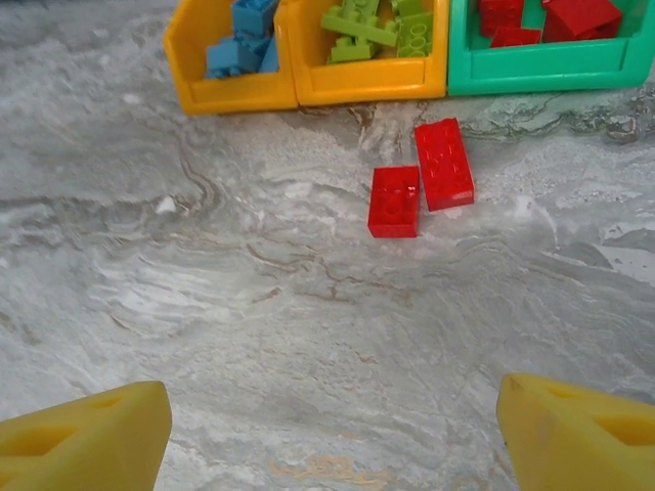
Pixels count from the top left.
### Pixel column 401, row 306 is it farther from camera than pixel column 443, row 441? (yes/no)
yes

### please estimate depth for pixel column 350, row 332
(in inches) Number only.
10.6

### what's the real distance pixel column 443, row 441 to pixel column 401, row 306
(in inches) Number only.
3.3

### How far is it from pixel column 350, row 332 over to pixel column 495, row 19 in inches? Number only.
10.6

